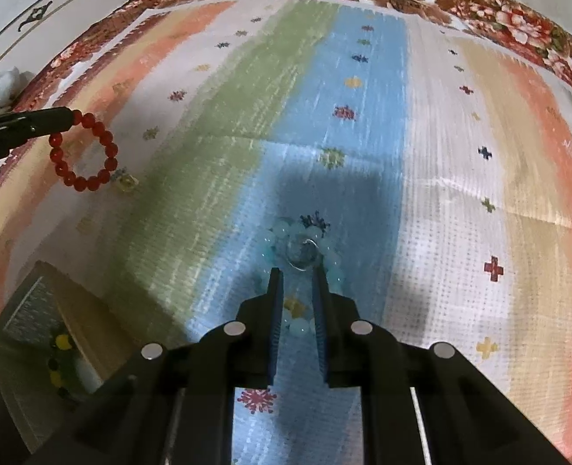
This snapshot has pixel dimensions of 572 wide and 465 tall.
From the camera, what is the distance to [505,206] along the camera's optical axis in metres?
0.17

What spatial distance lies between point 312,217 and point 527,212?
20.1cm

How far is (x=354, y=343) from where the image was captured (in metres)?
0.07

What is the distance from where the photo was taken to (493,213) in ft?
0.57

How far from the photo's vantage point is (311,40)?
0.987ft

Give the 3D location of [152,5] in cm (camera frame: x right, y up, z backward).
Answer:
(-39.9, 63.3, -48.6)

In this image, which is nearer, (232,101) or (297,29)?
(232,101)

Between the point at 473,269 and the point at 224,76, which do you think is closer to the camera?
the point at 473,269

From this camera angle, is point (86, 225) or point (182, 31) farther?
point (182, 31)

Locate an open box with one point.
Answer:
[36, 315]

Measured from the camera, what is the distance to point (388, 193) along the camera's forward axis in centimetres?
18.9

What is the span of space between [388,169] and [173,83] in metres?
0.28

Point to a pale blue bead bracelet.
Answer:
(298,246)

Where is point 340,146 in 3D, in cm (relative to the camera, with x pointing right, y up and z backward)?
(4.5, 7.1, -21.1)

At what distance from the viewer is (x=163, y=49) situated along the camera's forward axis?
1.100 ft

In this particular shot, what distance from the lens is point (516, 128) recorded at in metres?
0.21

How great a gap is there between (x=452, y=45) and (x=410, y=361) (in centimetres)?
48.2

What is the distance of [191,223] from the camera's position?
0.630 feet

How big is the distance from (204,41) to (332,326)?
0.43 metres

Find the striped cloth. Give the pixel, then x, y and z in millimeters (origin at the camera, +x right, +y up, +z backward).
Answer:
(430,191), at (113, 31, -187)
